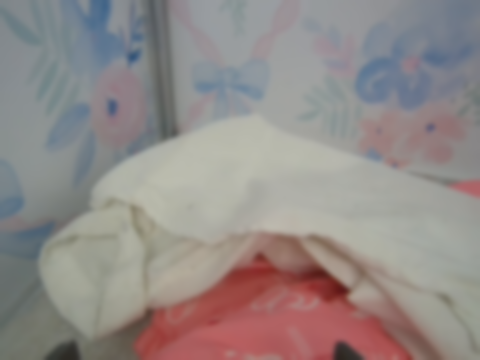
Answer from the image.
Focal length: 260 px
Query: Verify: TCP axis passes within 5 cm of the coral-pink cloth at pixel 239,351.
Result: Yes
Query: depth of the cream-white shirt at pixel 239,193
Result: 28.4 cm
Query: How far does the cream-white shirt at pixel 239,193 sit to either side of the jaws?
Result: Right: 4.2 cm
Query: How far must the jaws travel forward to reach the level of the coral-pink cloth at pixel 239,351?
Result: 1.9 cm
